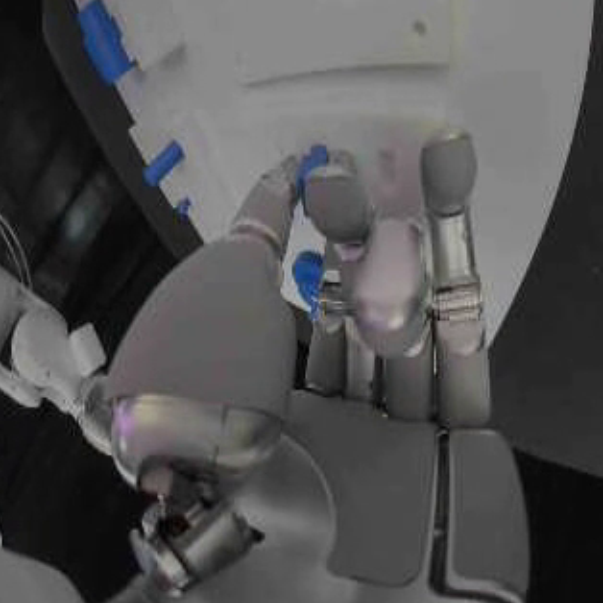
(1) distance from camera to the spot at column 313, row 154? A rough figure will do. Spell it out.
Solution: One hundred eighteen millimetres.
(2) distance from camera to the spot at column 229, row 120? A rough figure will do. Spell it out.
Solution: One hundred fifty-four millimetres.
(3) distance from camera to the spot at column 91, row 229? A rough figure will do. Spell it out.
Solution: Nine hundred forty-two millimetres.
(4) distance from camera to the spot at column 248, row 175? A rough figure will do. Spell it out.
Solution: One hundred eighty-six millimetres.
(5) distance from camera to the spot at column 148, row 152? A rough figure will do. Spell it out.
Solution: Two hundred thirty-seven millimetres.
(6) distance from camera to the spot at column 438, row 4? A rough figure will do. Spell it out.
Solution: Fifty-four millimetres.
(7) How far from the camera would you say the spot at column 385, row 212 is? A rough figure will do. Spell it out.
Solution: One hundred twenty-eight millimetres.
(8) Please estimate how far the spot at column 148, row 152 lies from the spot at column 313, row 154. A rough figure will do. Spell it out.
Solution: Two hundred twenty-four millimetres.
